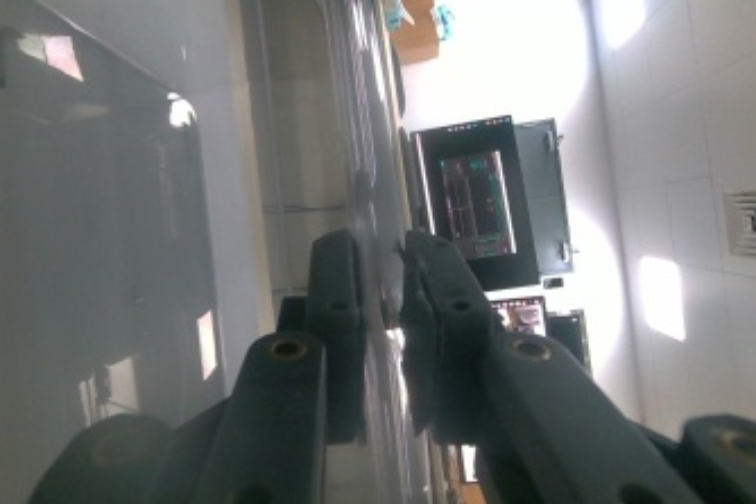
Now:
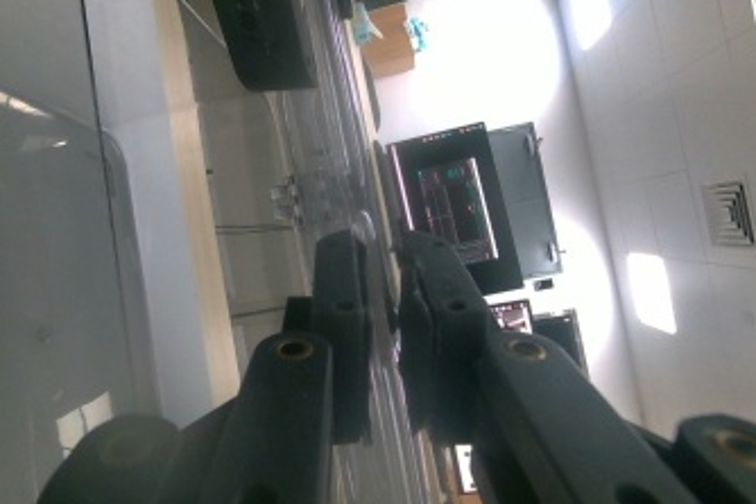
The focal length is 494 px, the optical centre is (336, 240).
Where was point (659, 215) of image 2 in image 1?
[677, 221]
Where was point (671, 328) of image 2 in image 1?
[679, 334]
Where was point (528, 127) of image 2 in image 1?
[549, 124]
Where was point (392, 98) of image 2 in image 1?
[416, 85]
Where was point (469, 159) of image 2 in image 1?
[494, 151]
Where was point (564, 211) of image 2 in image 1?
[580, 211]
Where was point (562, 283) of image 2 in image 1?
[572, 283]
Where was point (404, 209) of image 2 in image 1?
[424, 198]
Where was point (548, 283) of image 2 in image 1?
[558, 282]
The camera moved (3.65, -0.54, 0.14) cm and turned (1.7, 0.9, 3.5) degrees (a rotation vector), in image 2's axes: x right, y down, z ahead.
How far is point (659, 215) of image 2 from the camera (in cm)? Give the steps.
Same point in image 1: (677, 221)
Lens distortion: small
With the camera's turn undone = (677, 221) rotated by (-1.7, -0.9, -3.5) degrees = (664, 215)
Shift in x = 664 − 659 = 5 px, too small to triangulate
Depth ≈ 313.9 cm
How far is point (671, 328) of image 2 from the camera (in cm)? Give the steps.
Same point in image 1: (679, 334)
Lens distortion: small
With the camera's turn undone = (679, 334) rotated by (-1.7, -0.9, -3.5) degrees = (675, 327)
Shift in x = 675 − 671 = 4 px, too small to triangulate
Depth ≈ 328.1 cm
